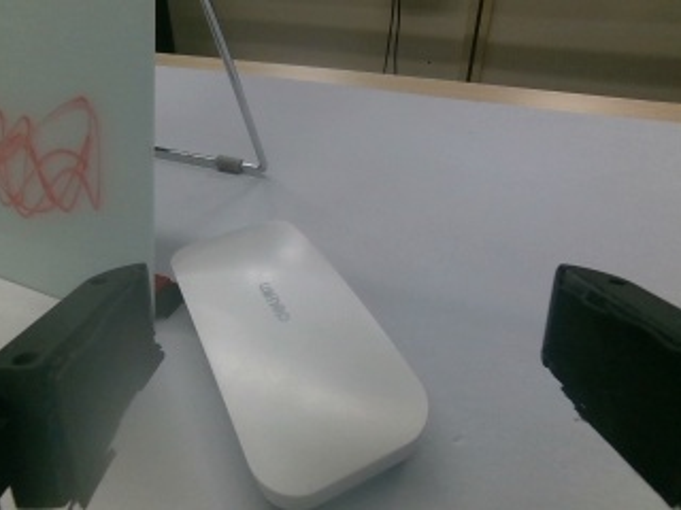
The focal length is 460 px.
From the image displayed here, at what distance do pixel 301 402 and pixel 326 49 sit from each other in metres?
1.523

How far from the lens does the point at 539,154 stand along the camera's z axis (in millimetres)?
328

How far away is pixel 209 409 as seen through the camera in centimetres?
17.1

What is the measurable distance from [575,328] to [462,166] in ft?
0.793

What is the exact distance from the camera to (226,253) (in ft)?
0.659

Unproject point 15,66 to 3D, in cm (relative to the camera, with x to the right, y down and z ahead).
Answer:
(-13.9, -8.1, 18.7)

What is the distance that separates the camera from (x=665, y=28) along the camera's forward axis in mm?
1250

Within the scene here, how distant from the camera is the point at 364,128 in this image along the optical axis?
1.188 feet

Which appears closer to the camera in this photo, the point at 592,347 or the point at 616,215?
the point at 592,347

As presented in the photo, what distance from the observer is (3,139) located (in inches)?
7.92

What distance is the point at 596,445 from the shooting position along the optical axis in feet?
0.533

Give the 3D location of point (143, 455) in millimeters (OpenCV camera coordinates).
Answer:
(-69, 70, 156)

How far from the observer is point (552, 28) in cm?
131.1

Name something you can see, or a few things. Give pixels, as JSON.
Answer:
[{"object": "wire stand", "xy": [241, 105]}]

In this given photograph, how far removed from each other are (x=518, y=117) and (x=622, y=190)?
0.111 meters

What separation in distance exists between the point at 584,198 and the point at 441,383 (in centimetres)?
16.8

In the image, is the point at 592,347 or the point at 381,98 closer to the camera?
the point at 592,347

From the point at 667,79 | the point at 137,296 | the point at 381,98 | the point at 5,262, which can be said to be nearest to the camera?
the point at 137,296
